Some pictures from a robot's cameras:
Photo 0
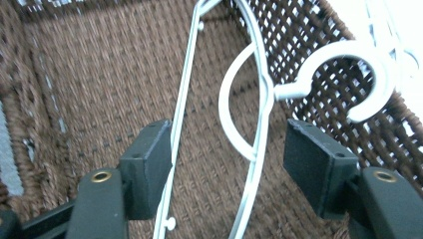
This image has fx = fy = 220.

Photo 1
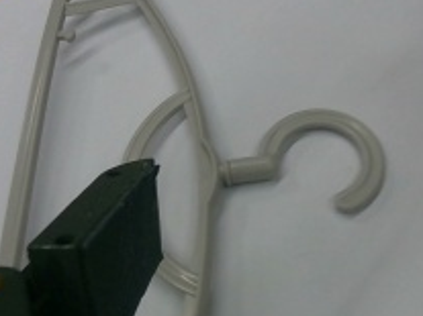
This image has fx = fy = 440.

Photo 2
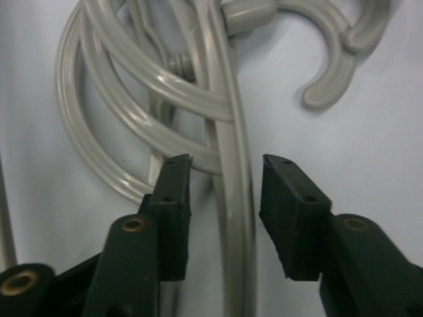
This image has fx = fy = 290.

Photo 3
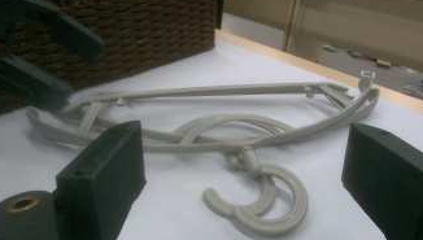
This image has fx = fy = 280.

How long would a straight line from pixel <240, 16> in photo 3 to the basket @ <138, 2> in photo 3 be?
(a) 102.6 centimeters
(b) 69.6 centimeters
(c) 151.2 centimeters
c
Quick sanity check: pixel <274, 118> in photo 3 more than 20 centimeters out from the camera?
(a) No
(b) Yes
b
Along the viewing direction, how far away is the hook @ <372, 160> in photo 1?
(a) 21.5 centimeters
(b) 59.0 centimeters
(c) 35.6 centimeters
a
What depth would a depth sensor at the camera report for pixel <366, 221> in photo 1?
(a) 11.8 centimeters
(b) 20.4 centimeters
b
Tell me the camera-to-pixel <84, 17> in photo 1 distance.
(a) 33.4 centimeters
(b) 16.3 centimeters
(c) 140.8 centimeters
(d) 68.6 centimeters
a
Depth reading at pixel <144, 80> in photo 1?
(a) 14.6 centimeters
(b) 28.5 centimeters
b
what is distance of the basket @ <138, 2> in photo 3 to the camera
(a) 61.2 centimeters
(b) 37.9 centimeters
b
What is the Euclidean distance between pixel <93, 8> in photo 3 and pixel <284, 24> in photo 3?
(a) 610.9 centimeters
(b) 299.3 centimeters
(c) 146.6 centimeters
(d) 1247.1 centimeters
c
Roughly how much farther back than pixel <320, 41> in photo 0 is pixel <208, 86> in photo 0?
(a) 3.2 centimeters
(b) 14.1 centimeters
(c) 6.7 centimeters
c
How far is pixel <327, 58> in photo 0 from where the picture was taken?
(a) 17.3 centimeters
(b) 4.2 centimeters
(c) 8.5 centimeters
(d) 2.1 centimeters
a
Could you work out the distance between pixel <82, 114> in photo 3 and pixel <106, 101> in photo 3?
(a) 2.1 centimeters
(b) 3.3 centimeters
b
